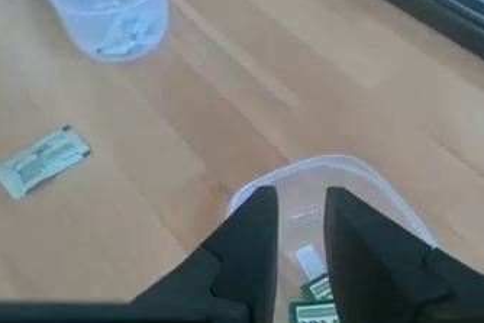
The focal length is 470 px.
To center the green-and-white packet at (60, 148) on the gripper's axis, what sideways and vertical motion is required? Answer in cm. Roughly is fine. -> 15 to the left / 7 down
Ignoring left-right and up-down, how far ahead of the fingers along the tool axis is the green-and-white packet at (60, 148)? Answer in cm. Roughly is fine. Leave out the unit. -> 23
